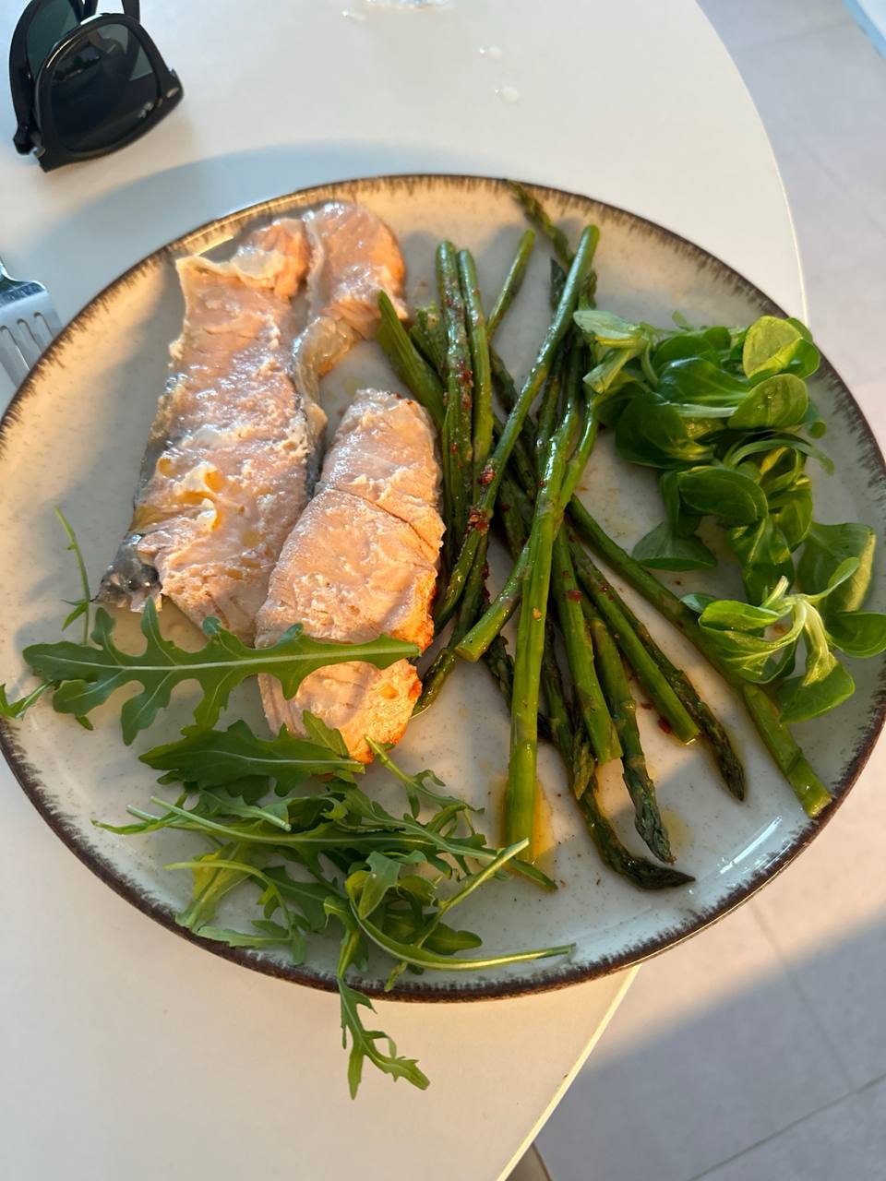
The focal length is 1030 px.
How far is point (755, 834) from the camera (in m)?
0.284
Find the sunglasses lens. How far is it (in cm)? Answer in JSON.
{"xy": [101, 89], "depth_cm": 37.3}
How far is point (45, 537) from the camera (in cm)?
31.4
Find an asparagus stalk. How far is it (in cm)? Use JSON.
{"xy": [532, 642], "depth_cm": 29.7}
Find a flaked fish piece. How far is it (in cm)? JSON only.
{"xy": [248, 411], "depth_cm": 32.8}
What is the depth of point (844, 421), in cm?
33.1
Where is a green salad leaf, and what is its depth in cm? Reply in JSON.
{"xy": [180, 666], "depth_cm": 27.6}
